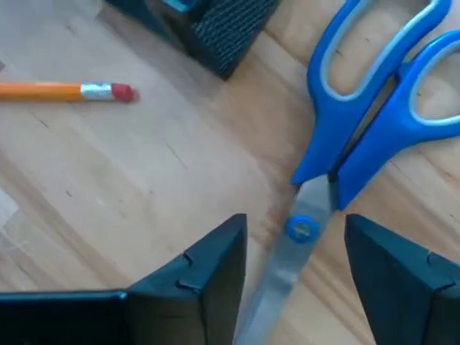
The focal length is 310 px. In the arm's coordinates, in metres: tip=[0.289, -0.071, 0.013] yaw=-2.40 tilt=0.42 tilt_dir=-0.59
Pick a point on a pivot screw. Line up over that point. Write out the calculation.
Pivot screw: pixel (300, 228)
Where the gripper would land: (302, 220)
Gap right in the picture ≈ 0.000 m
Gap up in the picture ≈ -0.003 m
Picture right, in the arm's axes = (cos(yaw), sin(yaw)) = (cos(-2.40), sin(-2.40)) = (-0.737, -0.675)
Picture up, in the arm's axes = (-sin(yaw), cos(yaw)) = (0.675, -0.737)
Move = gap right * picture right + gap up * picture up = 0.000 * (-0.737, -0.675) + (-0.003) * (0.675, -0.737) = (-0.002, 0.002) m
New position = tip + move = (0.289, -0.071) + (-0.002, 0.002) = (0.287, -0.069) m
Length of the move = sqrt((-0.002)^2 + 0.002^2) = 0.003 m
Lined up already (within 0.02 m)? 0.003 < 0.02, so yes
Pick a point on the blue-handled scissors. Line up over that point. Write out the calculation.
Blue-handled scissors: pixel (398, 121)
Where the gripper would land: (302, 220)
Gap right in the picture ≈ 0.038 m
Gap up in the picture ≈ 0.040 m
Picture right, in the arm's axes = (cos(yaw), sin(yaw)) = (cos(-2.40), sin(-2.40)) = (-0.737, -0.675)
Picture up, in the arm's axes = (-sin(yaw), cos(yaw)) = (0.675, -0.737)
Move = gap right * picture right + gap up * picture up = 0.038 * (-0.737, -0.675) + 0.040 * (0.675, -0.737) = (-0.001, -0.055) m
New position = tip + move = (0.289, -0.071) + (-0.001, -0.055) = (0.288, -0.126) m
Length of the move = sqrt((-0.001)^2 + (-0.055)^2) = 0.055 m
Lined up already (within 0.02 m)? 0.055 >= 0.02, so no
